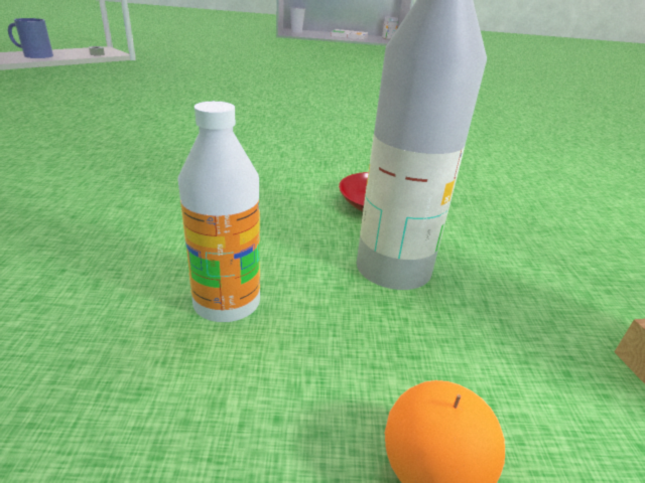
Could you estimate how far the bottle at 221,218 is from the camera in mm? Roughly is fine. 349 millimetres
At what distance from the camera does point 442,34 appear in mm? Roughly is fine. 343 millimetres
Checking: how far is the bottle at 221,218 from point 426,213 in mm? Roughly is fine. 196 millimetres
From where the camera sits, does point 417,470 lie nearer than point 494,58? True or false? true
what depth is point 426,213 at
In mm, please. Roughly is fine. 420 millimetres
How much depth separates point 301,459 from point 34,82 in mm? Roughly is fine. 771 millimetres
Now find how far point 230,112 is from point 34,82. In mm, please. Roughly is fine. 1026 millimetres
Point 230,112 is how far from the camera in mm? Roughly is fine. 328 millimetres
